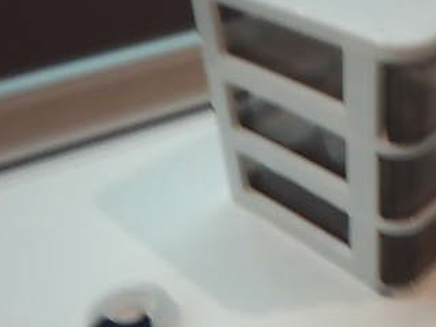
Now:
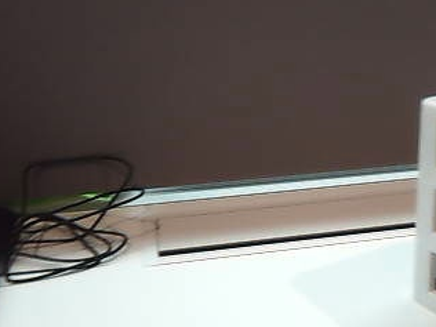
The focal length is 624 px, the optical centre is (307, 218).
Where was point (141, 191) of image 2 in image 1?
out of view
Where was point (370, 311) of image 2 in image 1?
[183, 222]
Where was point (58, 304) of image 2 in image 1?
out of view
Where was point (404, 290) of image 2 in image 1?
[220, 190]
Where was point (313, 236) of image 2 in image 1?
[113, 134]
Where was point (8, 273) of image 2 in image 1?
out of view
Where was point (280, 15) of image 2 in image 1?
out of view
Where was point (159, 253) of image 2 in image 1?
out of view
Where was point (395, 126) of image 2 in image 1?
out of view
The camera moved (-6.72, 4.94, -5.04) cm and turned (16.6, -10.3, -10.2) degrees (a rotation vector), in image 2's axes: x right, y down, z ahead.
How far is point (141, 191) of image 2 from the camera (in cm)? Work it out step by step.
In image 1: out of view, so can't triangulate
Depth by eye ≈ 67.6 cm
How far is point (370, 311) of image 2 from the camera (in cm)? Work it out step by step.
In image 1: (183, 222)
Lens distortion: small
Without the rotation = (183, 222) rotated by (-16.6, 10.3, 10.2) degrees = (279, 393)
Shift in x = 279 - 370 = -91 px
Pixels from centre = 279 - 307 = -28 px
Depth = (focal length * move right - pixels from centre * move ahead) / shift = (624 * (-6.72) - (-28) * (-5.04)) / (-91) = (-4193.28 - 141.12) / (-91) = -4334.4 / (-91) = 47.6 cm
